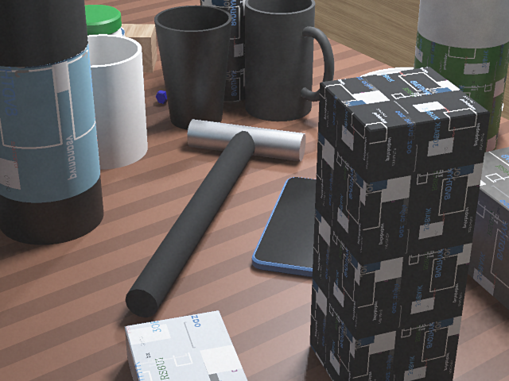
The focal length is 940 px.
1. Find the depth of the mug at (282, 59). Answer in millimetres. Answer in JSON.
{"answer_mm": 929}
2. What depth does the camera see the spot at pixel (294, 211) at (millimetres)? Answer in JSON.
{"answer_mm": 793}
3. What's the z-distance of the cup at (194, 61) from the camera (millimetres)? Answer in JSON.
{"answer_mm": 900}
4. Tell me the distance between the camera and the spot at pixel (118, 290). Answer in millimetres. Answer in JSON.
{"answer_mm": 709}
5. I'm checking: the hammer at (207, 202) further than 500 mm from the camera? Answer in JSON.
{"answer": true}
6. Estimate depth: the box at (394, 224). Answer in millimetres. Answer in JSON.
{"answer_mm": 535}
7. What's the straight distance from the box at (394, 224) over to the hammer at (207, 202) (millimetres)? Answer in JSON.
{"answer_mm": 269}
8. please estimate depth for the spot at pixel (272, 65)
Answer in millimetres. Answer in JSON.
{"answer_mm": 933}
